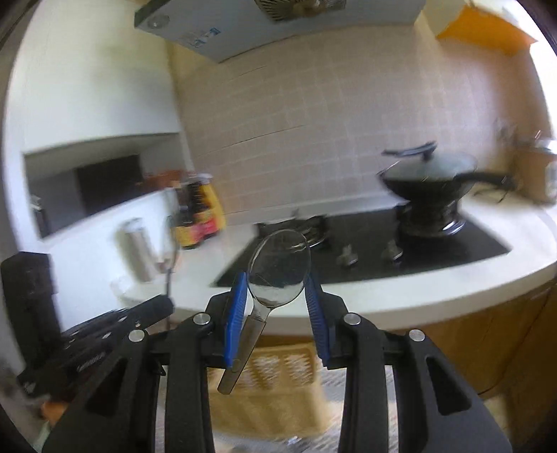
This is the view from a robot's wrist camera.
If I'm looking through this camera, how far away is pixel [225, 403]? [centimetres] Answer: About 20.0 cm
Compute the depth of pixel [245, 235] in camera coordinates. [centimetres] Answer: About 83.0 cm
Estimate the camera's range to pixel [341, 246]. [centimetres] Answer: About 55.6 cm
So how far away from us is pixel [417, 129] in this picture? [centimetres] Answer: About 67.1 cm
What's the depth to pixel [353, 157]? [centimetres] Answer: About 78.8 cm
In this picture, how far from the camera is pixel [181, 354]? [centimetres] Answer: About 6.1 cm
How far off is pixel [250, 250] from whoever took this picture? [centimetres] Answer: About 66.9 cm
